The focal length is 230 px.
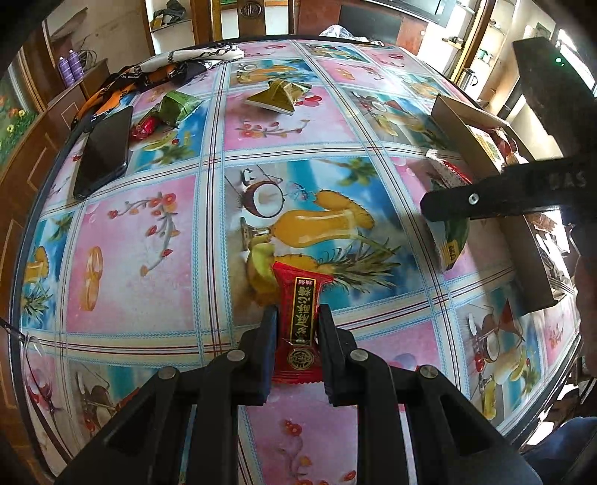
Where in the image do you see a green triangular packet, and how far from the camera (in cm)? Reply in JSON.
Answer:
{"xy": [280, 95], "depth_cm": 19.5}

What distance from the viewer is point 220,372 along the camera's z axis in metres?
0.068

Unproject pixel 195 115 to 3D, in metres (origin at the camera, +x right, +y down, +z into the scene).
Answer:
(-0.115, -0.154, 0.209)

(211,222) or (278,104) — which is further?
(278,104)

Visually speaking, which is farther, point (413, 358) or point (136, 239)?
point (136, 239)

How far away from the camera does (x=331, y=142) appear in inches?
7.69

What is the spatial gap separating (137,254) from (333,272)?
5.48 inches

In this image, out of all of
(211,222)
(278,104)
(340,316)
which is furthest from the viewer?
(278,104)

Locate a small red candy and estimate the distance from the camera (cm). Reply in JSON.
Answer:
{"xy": [143, 126], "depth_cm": 18.2}

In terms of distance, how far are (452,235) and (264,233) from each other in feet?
0.428

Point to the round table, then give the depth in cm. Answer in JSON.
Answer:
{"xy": [130, 261], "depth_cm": 13.5}

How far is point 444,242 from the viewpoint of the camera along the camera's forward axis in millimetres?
137

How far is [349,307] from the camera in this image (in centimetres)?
13.4

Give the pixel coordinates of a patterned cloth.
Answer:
(161,67)

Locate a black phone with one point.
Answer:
(104, 149)

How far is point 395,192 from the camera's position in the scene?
0.175 m

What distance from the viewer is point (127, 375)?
4.01 inches

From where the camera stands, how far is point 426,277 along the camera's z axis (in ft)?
0.477

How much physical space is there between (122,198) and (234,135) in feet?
0.394

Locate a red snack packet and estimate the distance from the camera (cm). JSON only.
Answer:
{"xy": [300, 317], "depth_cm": 11.1}

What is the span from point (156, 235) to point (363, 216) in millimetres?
152

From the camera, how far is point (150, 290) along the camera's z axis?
0.420 feet

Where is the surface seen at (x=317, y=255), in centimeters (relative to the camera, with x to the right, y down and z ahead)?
(1.3, 0.3, 14.7)
